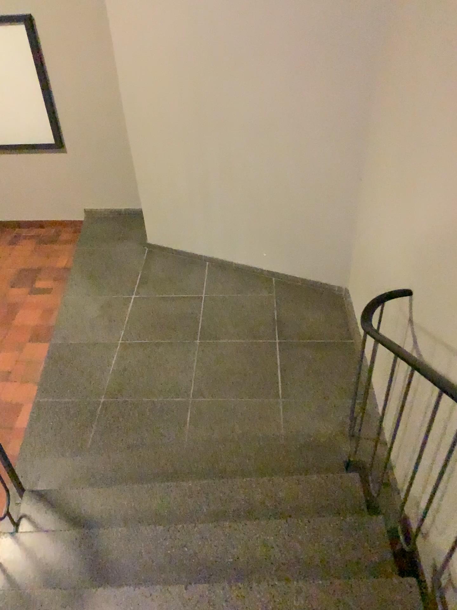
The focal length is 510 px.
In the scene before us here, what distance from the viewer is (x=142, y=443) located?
116 inches

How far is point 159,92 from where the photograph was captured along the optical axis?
146 inches

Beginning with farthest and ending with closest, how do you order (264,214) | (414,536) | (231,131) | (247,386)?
(264,214)
(231,131)
(247,386)
(414,536)

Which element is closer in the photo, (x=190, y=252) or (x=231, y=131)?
(x=231, y=131)

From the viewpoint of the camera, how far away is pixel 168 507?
230cm

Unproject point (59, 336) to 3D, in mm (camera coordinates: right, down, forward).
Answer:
(-1255, 280, 3779)

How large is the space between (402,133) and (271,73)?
46.6 inches

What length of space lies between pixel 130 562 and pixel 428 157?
2.03 meters

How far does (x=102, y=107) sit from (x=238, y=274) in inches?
77.3

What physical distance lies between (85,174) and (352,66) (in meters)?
2.88

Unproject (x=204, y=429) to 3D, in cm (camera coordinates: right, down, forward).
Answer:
(-14, 78, 304)

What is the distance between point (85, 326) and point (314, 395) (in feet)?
5.88

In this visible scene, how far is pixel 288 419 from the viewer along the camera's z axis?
311 cm

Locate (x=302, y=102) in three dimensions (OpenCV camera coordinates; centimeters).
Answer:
(49, -128, 331)

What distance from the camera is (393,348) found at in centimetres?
222

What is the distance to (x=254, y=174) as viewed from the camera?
12.4ft

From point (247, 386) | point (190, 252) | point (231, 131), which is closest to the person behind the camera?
point (247, 386)

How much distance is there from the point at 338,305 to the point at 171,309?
1302 millimetres

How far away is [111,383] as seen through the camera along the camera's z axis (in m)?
3.41

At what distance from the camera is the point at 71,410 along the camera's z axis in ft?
10.6

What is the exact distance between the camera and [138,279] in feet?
14.2

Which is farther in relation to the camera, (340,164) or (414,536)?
(340,164)

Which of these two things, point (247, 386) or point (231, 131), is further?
point (231, 131)
